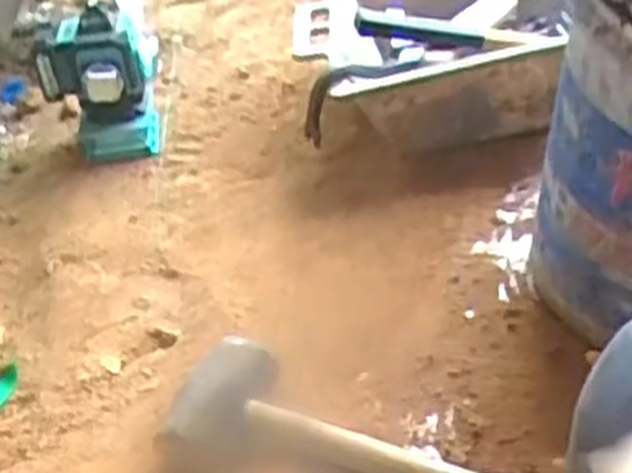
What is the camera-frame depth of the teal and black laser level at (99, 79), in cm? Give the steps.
Edge pixels: (97, 1), (97, 161)
Actual span across the line of sight ≈ 19.8 cm
Span in pixels = 161 - 1 = 160 px
Focal length ≈ 960 px
Depth = focal length * actual span / span in pixels = 960 * 19.8 / 160 = 118.8 cm
